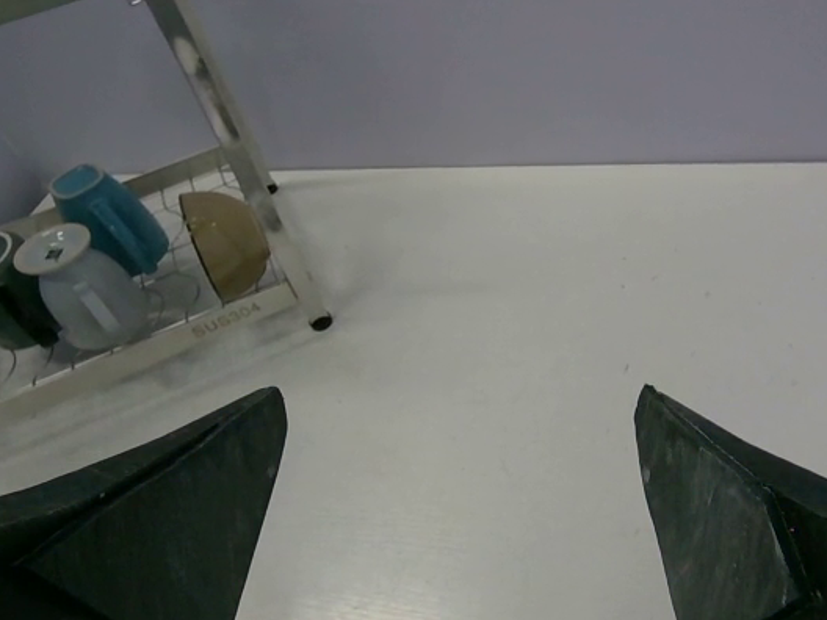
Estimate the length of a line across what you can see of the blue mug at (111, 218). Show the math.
Real span ≈ 12.0 cm
Endpoints: (64, 174), (157, 262)
Span in the image = √((157 − 64)² + (262 − 174)²) = 128 px
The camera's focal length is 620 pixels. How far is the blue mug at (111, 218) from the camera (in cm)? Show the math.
Depth = focal length × real span / span in the image = 620 × 12.0 / 128 = 58.1 cm
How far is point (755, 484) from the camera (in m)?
0.088
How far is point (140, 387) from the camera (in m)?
0.626
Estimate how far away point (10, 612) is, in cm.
6.4
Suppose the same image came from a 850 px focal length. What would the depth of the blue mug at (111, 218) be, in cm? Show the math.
Depth = focal length × real span / span in the image = 850 × 12.0 / 128 = 79.7 cm
